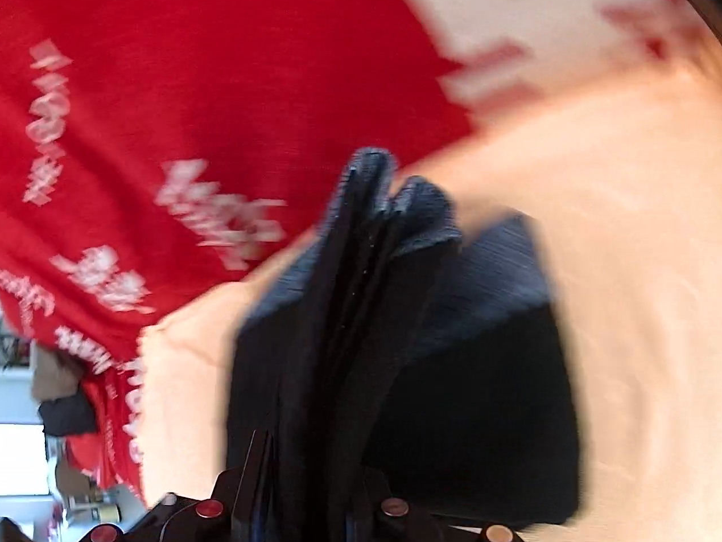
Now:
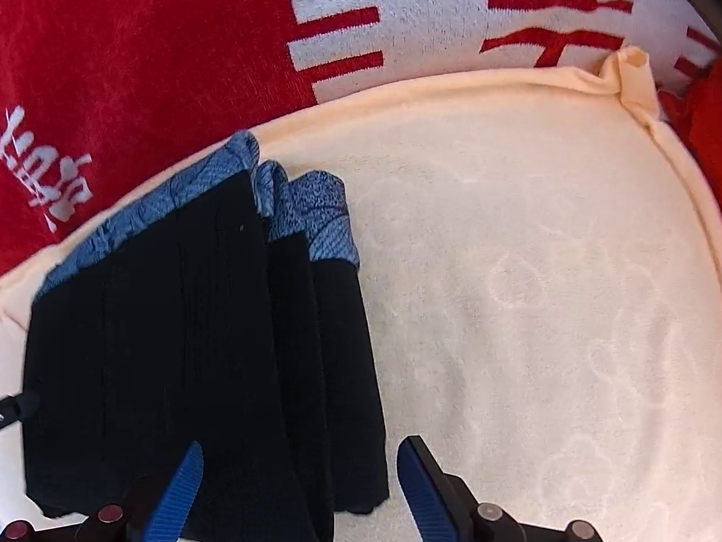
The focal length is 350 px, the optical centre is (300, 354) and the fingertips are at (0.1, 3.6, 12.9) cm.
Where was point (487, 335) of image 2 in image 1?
[661, 354]
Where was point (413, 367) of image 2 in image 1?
[602, 387]
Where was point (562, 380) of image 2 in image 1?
[720, 393]
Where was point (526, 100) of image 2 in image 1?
[658, 111]
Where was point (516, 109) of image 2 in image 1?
[653, 122]
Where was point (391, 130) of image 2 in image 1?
[554, 156]
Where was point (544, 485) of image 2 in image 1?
[704, 492]
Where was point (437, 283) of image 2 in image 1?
[616, 307]
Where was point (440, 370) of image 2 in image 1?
[624, 390]
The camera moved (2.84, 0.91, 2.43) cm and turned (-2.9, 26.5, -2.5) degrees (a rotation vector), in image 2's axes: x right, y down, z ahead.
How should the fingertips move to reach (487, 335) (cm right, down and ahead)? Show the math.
Same point in image 1: (661, 354)
Lens distortion: too large to triangulate
Estimated depth ≈ 15.4 cm
Right of the camera ≈ 9.2 cm
Down from the camera ≈ -0.9 cm
Offset = (right, down, depth) − fingertips = (9.2, -0.9, 15.4) − (0.1, 3.6, 12.9) = (9.1, -4.5, 2.5) cm
Would the fingertips close on that exact spot? no
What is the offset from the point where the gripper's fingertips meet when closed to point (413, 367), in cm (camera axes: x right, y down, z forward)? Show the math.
Same point in image 1: (602, 387)
Lens distortion: too large to triangulate
Estimated depth ≈ 16.9 cm
Right of the camera ≈ 5.7 cm
Down from the camera ≈ 0.7 cm
Offset = (right, down, depth) − fingertips = (5.7, 0.7, 16.9) − (0.1, 3.6, 12.9) = (5.6, -2.9, 4.0) cm
Would the fingertips close on that exact spot? no
